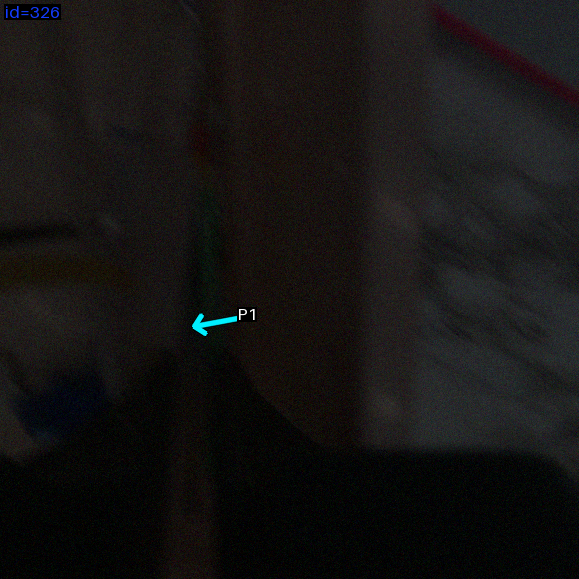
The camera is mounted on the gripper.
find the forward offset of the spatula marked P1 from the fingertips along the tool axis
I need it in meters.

0.041 m.

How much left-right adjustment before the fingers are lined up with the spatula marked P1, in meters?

Left by 0.004 m.

